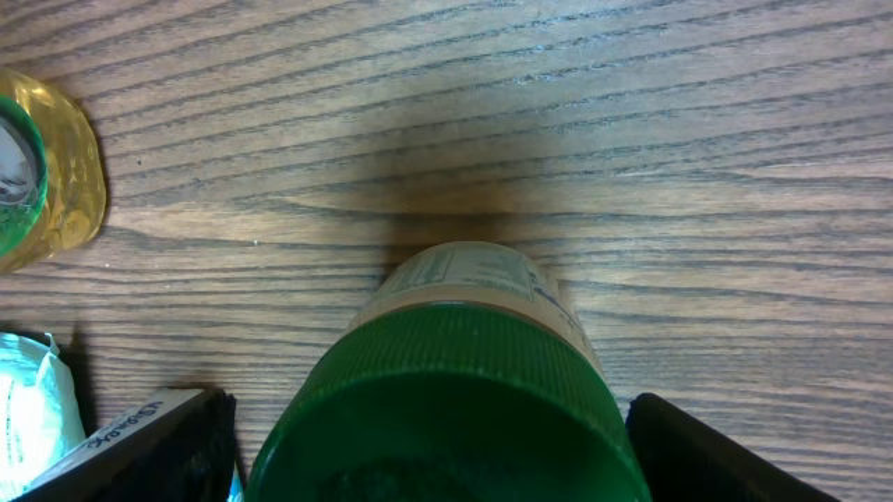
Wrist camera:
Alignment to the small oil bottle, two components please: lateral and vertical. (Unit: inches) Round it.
5 inches to the left and 1 inch up, roughly.
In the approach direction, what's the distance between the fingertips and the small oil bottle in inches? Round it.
Still 2 inches.
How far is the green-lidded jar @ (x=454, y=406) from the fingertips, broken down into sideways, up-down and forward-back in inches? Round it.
Shift 0 inches to the right, 1 inch up and 1 inch back.
